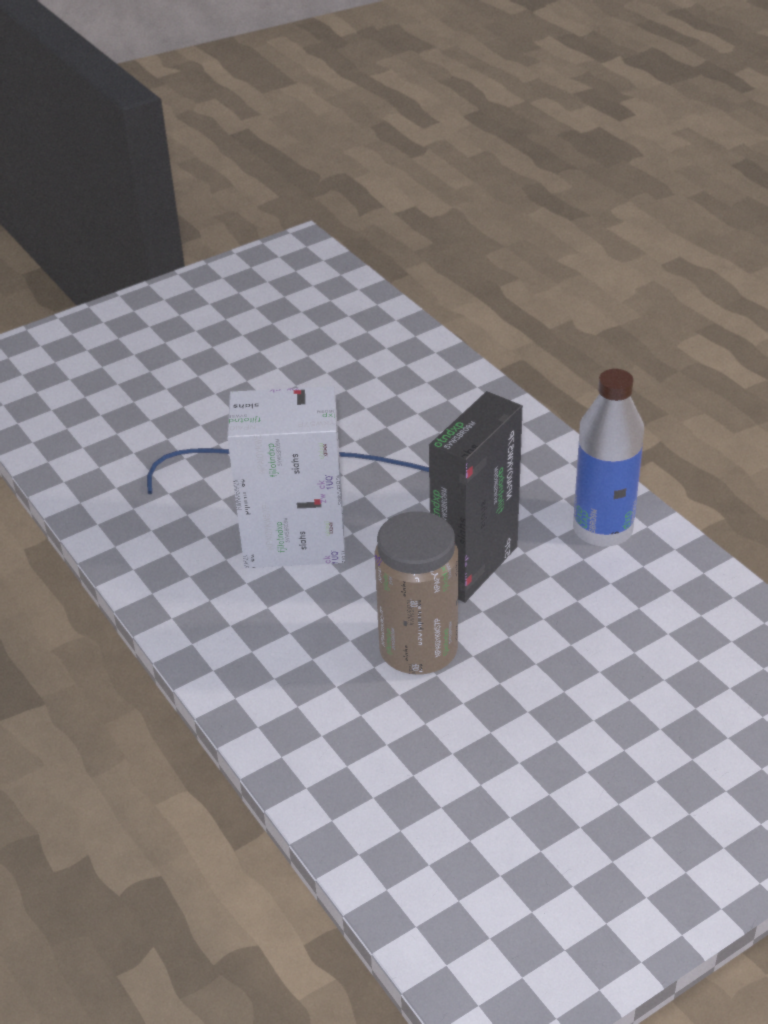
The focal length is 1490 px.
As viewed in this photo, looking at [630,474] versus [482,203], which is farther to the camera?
[482,203]

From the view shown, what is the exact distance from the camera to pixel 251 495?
1.342 meters

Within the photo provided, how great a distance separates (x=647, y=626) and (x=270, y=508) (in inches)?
13.94

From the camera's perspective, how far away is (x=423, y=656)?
4.175 ft

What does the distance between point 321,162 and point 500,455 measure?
6.933ft

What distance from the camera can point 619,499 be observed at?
137.1cm

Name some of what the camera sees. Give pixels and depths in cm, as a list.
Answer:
- jar (417,592): 122.1 cm
- bottle (608,463): 134.1 cm

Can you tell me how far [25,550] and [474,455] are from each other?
50.70 inches

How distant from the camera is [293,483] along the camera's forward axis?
133.4 cm

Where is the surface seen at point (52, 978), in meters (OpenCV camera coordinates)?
(-0.399, 0.561, 1.796)

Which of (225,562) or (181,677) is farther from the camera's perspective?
(225,562)

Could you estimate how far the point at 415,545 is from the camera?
1.217 m

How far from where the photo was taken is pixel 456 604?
1265mm

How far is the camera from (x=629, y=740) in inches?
48.57

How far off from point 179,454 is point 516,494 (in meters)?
0.373

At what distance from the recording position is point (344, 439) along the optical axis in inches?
60.68

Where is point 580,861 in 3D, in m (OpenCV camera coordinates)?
(0.151, 0.268, 1.147)

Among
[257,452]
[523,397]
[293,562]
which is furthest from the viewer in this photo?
[523,397]
